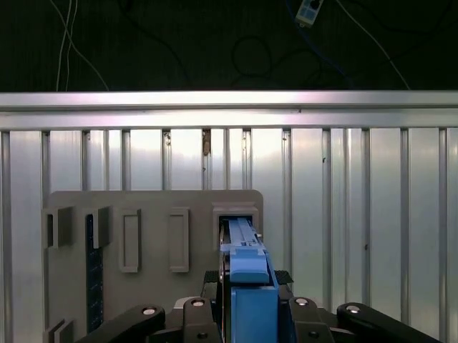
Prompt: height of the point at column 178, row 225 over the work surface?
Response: 0.6 inches

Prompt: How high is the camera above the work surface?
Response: 11.2 inches

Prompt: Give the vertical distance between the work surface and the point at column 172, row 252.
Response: 0.6 inches

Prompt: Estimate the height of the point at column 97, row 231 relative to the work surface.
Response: 1.2 inches

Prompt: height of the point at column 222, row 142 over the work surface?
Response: 0.0 inches

